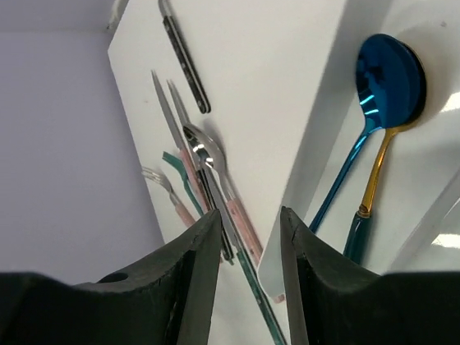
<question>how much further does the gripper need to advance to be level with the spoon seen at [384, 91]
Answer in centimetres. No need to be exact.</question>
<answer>about 5 cm</answer>
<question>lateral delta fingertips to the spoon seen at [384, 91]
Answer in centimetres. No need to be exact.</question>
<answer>right 7 cm</answer>
